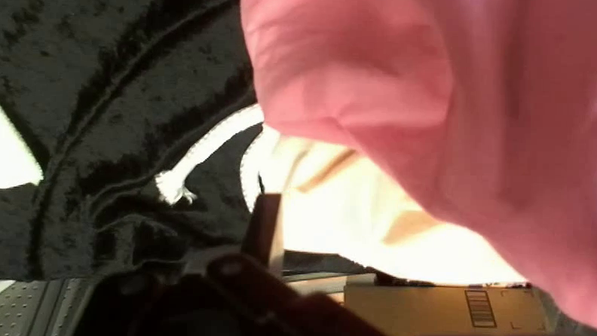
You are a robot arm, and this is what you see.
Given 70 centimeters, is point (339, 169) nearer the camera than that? yes
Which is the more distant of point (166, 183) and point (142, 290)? point (166, 183)
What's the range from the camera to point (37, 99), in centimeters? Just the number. 41.0
